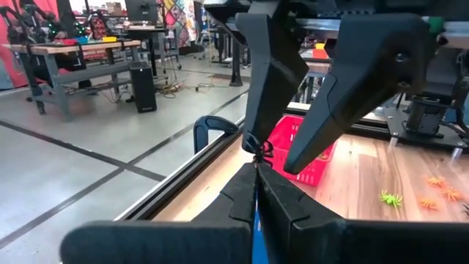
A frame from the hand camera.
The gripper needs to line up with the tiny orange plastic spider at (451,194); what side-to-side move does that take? 31.3 centimetres to the right.
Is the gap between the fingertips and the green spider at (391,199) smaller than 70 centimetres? Yep.
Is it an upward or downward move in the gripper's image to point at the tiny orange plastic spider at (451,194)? Down.
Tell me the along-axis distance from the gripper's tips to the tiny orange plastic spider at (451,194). 20.5 centimetres.
